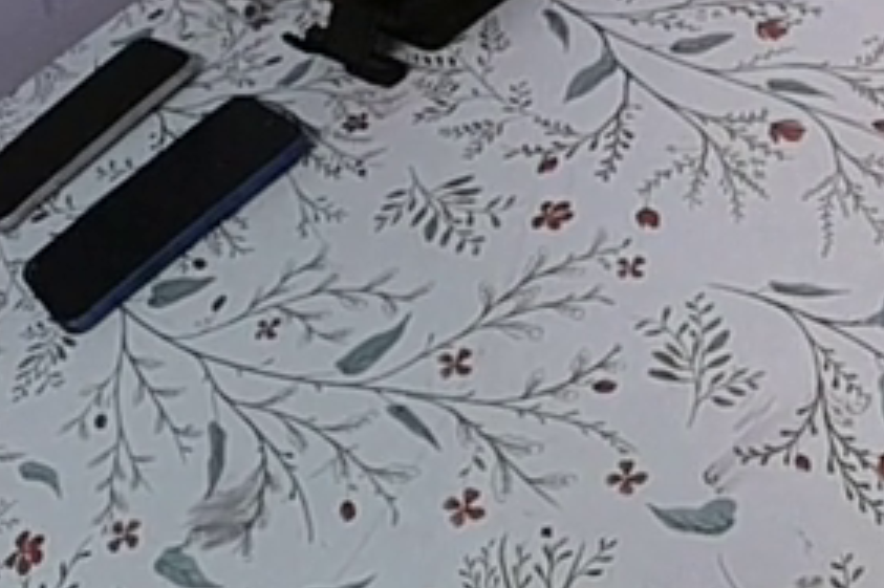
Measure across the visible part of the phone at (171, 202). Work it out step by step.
Actual size ≈ 14.5 cm
Opposite edges: (46, 304), (281, 114)
Size in the image = √((281 - 46)² + (304 - 114)²) = 302 px
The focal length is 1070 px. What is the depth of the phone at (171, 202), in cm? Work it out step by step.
Distance = focal length · actual size / size in the image = 1070 · 14.5 / 302 = 51.4 cm
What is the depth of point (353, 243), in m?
0.449
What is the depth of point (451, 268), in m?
0.422
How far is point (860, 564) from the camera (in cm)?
29.8
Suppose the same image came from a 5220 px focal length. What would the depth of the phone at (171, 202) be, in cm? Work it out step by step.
Distance = focal length · actual size / size in the image = 5220 · 14.5 / 302 = 250.6 cm
